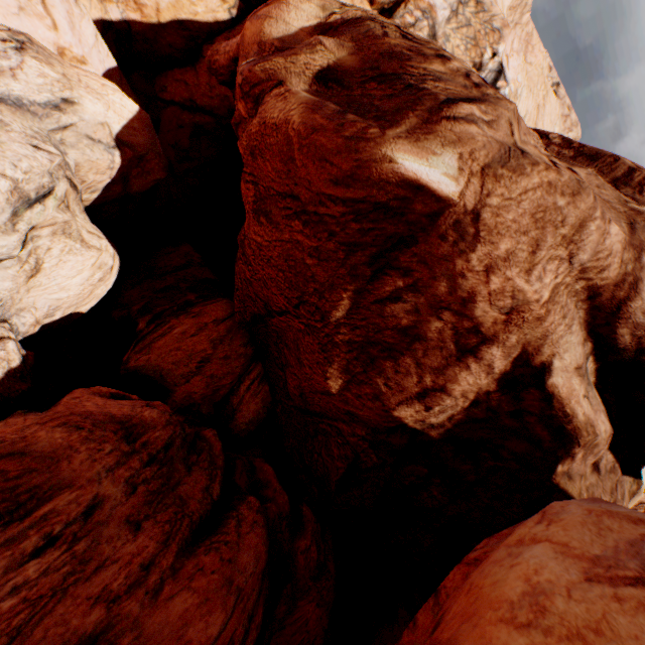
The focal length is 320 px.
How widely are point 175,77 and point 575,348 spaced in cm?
2673

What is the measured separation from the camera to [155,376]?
12992 millimetres

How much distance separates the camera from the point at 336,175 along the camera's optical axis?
7.41 m

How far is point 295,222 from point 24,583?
27.5 ft

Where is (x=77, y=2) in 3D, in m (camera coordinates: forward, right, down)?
(11.34, -8.63, -11.26)

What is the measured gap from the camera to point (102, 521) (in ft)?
17.9

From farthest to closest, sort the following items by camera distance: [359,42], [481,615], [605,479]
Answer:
[359,42] > [605,479] > [481,615]

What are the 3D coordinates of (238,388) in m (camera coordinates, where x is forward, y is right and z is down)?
(13.45, -3.51, 2.75)

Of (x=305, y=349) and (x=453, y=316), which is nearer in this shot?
(x=453, y=316)

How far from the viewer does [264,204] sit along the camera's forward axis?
375 inches

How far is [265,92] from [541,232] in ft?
28.1

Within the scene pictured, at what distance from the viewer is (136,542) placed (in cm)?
556

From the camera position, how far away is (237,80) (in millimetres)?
10695

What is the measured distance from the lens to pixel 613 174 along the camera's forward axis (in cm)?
1309

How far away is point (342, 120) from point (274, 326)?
638cm

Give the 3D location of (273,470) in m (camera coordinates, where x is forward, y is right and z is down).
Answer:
(10.88, -1.65, 4.98)

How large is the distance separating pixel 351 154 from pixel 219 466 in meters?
8.15

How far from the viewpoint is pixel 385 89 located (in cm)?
894

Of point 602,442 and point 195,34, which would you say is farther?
point 195,34

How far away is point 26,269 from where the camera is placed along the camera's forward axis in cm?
773

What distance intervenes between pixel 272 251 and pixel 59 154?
5390 mm

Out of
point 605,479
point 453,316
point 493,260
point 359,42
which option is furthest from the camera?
point 359,42
